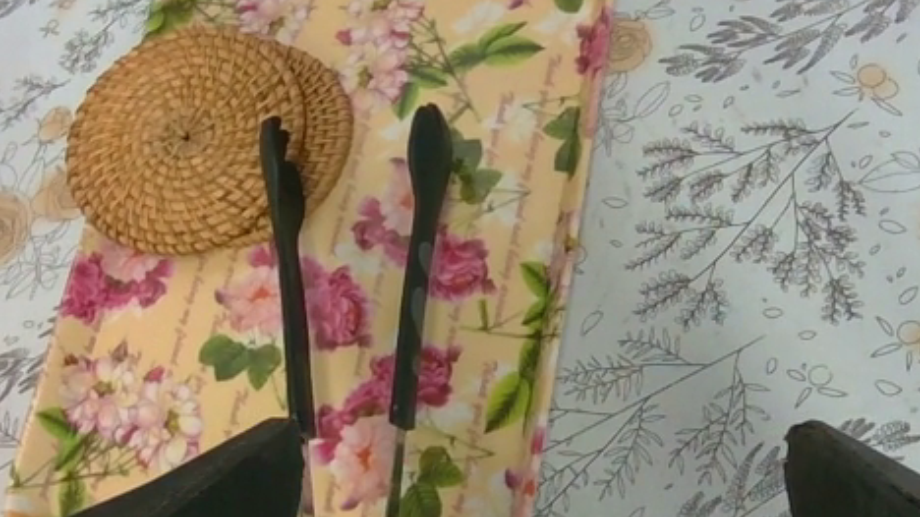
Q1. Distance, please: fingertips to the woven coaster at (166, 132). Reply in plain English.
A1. My estimate: 290 mm.

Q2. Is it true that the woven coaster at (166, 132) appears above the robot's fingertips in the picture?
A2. Yes.

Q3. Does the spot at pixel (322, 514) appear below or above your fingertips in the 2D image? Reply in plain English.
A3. The spot at pixel (322, 514) appears below the fingertips in the 2D image.

